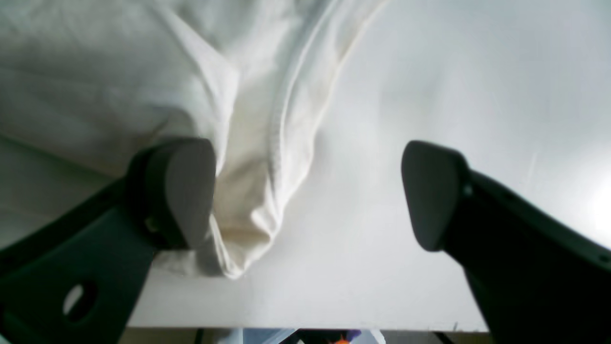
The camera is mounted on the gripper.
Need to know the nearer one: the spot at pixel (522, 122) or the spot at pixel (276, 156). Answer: spot at pixel (276, 156)
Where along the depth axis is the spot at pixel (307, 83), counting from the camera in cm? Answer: 14.9
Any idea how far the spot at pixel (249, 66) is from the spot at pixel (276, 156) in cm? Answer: 5.1
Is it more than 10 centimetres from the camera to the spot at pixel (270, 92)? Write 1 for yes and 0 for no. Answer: 1
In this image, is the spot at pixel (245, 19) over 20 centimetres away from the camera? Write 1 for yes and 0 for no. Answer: 0
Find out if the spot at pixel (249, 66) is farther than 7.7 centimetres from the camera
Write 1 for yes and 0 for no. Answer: 1
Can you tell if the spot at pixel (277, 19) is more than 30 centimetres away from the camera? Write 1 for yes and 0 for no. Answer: 0
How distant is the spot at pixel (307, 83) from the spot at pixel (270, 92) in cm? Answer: 2.2
